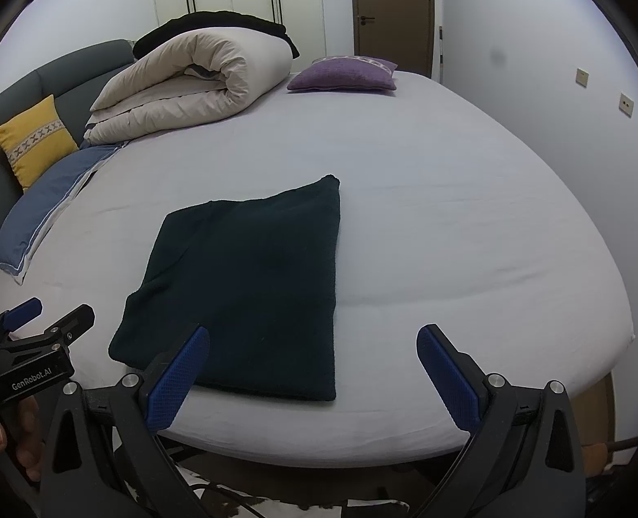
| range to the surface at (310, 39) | 152.2 cm |
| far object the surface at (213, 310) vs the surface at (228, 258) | The surface at (228, 258) |
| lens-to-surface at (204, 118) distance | 64.2 cm |
